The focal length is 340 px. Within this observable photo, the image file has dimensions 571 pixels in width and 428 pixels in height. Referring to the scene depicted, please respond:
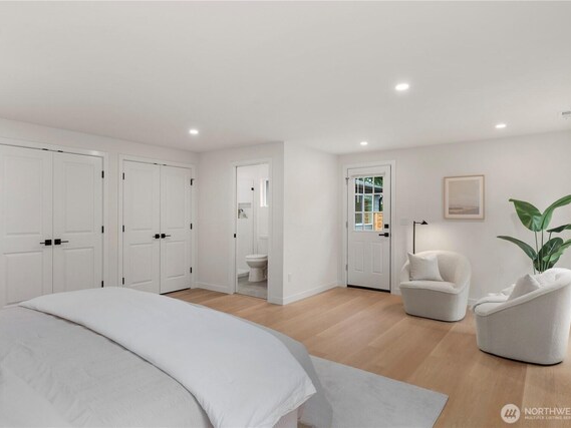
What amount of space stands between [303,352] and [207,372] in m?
0.82

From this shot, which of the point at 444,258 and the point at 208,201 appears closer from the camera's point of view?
the point at 444,258

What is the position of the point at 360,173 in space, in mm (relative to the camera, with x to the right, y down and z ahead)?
(1283, -689, 5836)

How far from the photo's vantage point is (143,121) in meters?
3.77

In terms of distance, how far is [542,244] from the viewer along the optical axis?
4.22 m

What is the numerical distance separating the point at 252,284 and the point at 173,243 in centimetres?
167

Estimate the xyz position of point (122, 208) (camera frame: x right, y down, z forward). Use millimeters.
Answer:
(-2337, -71, 4735)

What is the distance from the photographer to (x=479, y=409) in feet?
7.59

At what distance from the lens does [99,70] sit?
7.91ft

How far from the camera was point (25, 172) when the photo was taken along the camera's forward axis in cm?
380

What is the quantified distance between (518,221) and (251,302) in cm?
376

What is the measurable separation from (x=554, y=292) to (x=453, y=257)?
1689 millimetres

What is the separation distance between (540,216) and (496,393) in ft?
7.86

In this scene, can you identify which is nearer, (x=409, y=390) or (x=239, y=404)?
(x=239, y=404)

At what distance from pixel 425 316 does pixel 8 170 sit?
5211mm

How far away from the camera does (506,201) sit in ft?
15.1

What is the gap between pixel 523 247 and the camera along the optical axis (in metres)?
4.07

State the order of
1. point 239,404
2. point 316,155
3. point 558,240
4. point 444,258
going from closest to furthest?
point 239,404, point 558,240, point 444,258, point 316,155

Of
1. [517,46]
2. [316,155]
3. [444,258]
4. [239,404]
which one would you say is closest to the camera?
[239,404]

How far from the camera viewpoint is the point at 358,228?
5.89 metres

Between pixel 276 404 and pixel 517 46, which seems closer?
pixel 276 404

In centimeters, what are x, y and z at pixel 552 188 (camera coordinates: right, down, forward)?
(331, -31, 433)

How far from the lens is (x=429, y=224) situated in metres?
5.16
